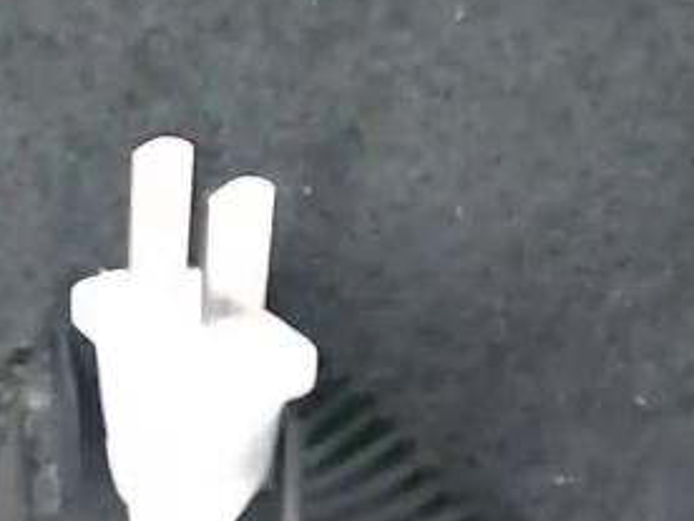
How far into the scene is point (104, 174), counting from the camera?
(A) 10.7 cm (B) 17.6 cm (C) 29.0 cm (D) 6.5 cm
(A)
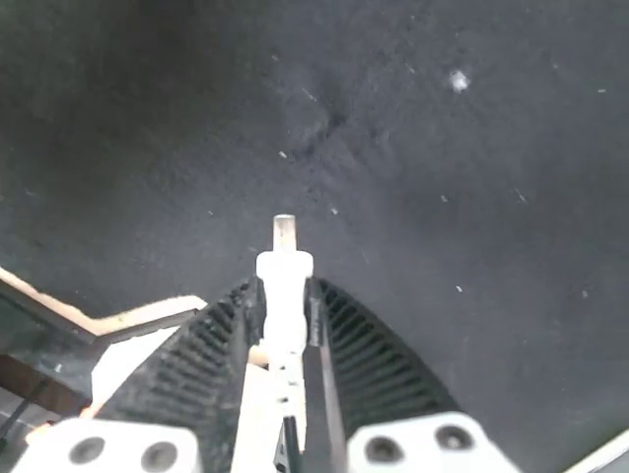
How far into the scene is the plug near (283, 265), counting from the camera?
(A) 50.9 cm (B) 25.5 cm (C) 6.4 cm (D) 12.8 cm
(D)
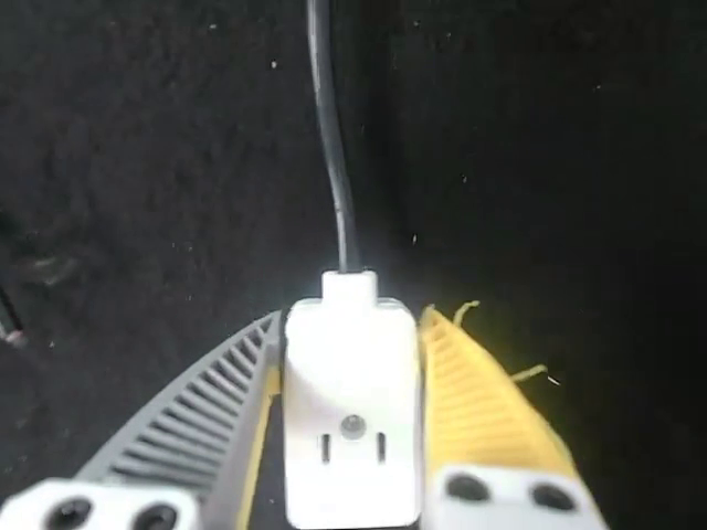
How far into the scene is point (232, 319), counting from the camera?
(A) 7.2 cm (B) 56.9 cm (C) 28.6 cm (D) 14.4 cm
(D)
